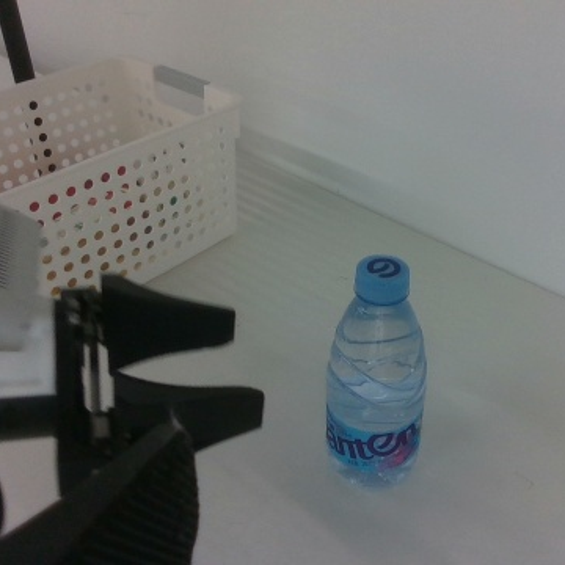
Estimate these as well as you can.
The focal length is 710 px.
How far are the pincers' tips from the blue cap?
279 millimeters
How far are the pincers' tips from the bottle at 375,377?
299 millimeters
